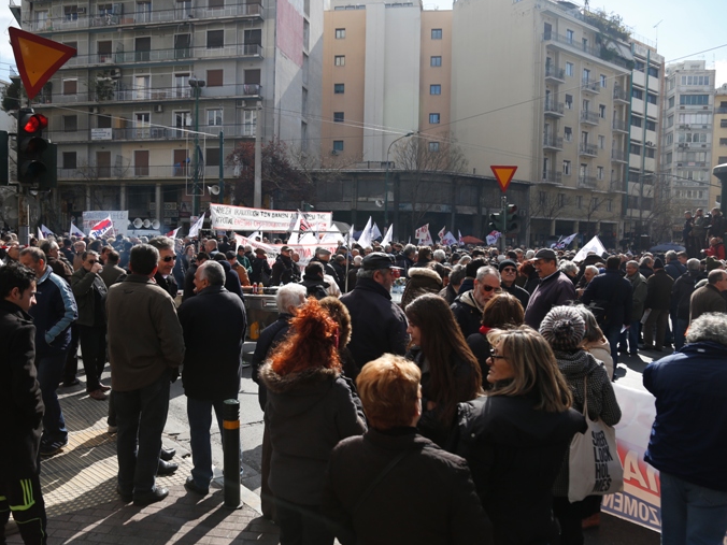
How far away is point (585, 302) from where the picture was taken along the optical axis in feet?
34.9

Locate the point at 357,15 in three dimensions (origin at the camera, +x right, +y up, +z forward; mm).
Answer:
(-542, 22874, 58770)

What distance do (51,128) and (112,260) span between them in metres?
47.7

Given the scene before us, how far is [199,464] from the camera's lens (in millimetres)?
5257

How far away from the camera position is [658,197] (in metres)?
65.3

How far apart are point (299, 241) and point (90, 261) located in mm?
10528

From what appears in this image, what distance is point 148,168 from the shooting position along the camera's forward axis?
159ft

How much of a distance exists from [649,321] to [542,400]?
1178cm

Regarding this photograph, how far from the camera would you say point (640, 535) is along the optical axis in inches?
192

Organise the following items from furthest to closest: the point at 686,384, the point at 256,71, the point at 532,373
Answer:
the point at 256,71
the point at 686,384
the point at 532,373

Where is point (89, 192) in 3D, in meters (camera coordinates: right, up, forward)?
(-20.75, 6.03, 49.31)

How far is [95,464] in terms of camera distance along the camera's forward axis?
19.2 feet

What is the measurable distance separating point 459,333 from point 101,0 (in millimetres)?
53834

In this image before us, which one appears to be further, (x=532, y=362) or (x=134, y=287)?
(x=134, y=287)

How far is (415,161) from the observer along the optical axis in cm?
4864

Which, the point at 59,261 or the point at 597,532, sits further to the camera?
the point at 59,261

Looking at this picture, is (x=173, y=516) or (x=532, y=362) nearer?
(x=532, y=362)

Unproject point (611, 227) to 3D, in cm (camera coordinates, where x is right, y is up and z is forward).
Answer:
(2387, 435, 6456)

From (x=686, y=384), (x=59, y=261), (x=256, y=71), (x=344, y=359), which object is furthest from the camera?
(x=256, y=71)

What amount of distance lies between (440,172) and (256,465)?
143 feet

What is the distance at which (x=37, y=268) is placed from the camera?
6.02 m

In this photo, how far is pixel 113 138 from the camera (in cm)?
4876

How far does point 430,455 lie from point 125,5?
54.0 meters
